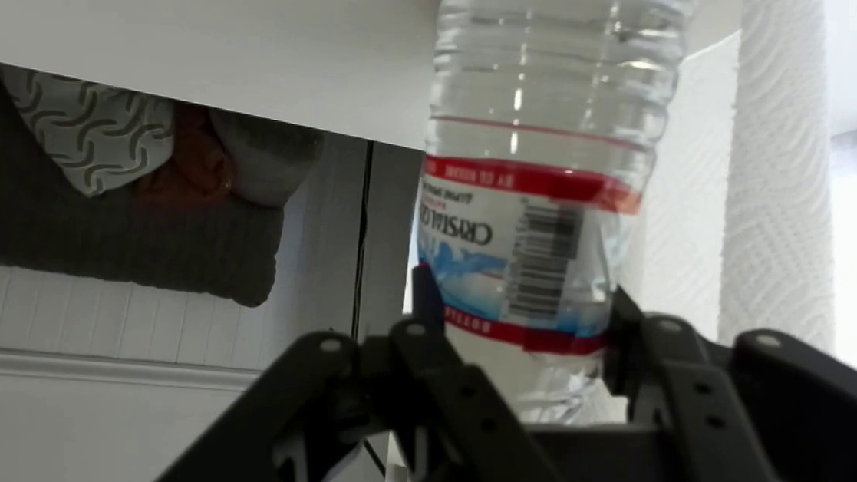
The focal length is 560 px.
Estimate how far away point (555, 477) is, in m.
0.074
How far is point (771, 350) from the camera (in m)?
0.113
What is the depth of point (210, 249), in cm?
149.3
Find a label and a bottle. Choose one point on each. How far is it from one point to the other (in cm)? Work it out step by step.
Label: at (525, 223), depth ≈ 12.6 cm
Bottle: at (562, 20), depth ≈ 12.0 cm
Gap in the image plane ≈ 4.4 cm
Depth gap = 12.6 - 12.0 = 0.6 cm
Total distance = √(gap in the image plane² + depth gap²) = √(4.4² + 0.6²) = 4.4 cm
